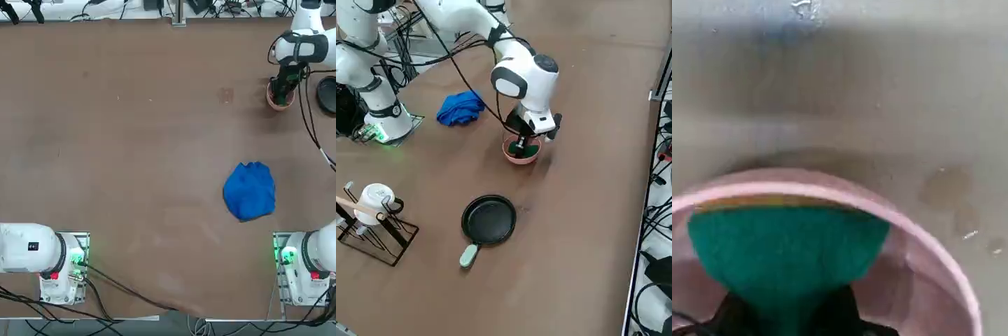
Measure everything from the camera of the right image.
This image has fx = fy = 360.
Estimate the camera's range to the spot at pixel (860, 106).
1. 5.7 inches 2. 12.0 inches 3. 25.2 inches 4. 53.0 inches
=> 1. 5.7 inches
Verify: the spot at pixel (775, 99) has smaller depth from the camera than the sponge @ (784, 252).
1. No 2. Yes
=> 1. No
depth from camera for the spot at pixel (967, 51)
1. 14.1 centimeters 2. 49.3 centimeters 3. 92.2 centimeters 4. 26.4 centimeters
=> 1. 14.1 centimeters
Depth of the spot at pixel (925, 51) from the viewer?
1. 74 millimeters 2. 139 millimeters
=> 2. 139 millimeters
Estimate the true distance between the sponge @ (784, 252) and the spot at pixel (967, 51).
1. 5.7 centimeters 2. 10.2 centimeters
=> 2. 10.2 centimeters
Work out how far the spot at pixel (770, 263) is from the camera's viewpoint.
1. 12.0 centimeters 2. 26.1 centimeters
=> 1. 12.0 centimeters
